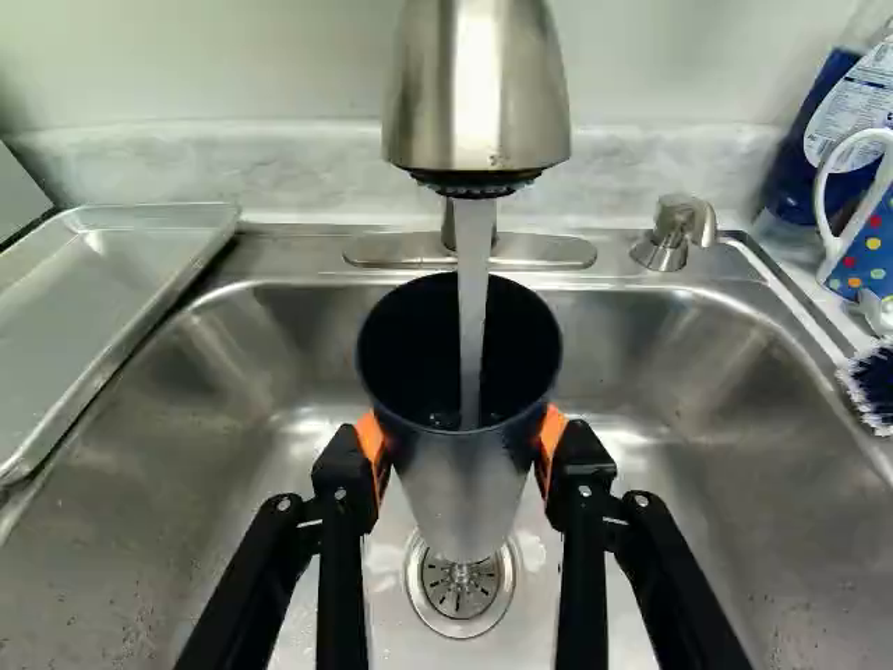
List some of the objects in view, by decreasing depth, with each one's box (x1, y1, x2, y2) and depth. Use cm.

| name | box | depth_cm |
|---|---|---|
| stainless steel sink | [0, 228, 893, 670] | 33.5 |
| metal sink strainer | [405, 532, 516, 639] | 33.5 |
| stainless steel faucet | [631, 194, 717, 272] | 29.0 |
| stainless steel faucet | [382, 0, 571, 198] | 7.5 |

